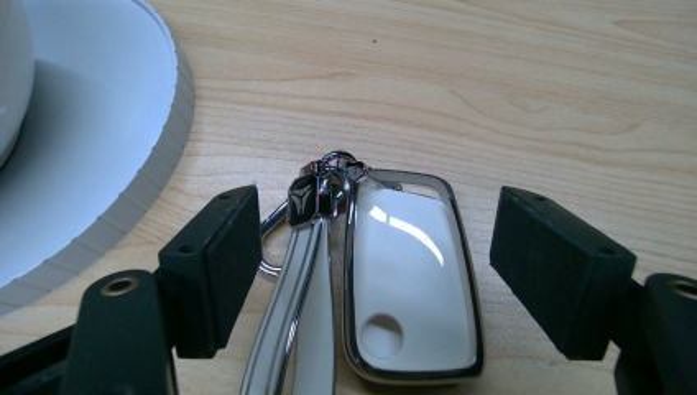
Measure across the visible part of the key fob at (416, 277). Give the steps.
Physical span ≈ 3.9 cm
Opposite edges: (346, 277), (472, 277)
Apparent span = 472 - 346 = 126 px
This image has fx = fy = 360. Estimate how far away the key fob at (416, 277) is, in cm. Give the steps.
Distance from the camera = focal length * physical span / apparent span = 360 * 3.9 / 126 = 11.1 cm
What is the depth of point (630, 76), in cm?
15.8
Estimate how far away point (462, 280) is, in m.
0.11
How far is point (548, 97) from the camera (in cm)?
15.4
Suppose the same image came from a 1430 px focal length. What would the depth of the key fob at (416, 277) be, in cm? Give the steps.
Distance from the camera = focal length * physical span / apparent span = 1430 * 3.9 / 126 = 44.3 cm
